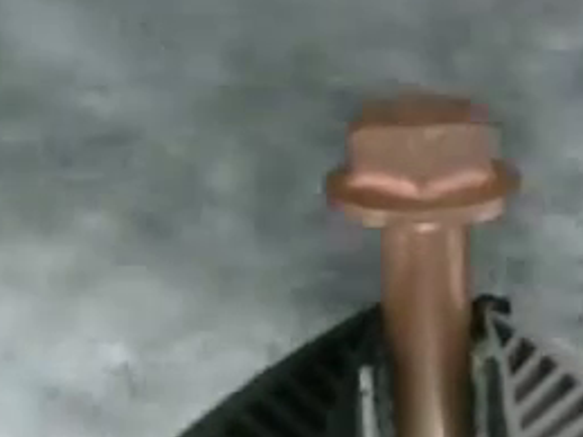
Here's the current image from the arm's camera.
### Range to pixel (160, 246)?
5.1 inches.

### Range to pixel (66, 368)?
5.2 inches.

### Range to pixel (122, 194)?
5.0 inches.

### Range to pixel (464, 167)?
4.3 inches.

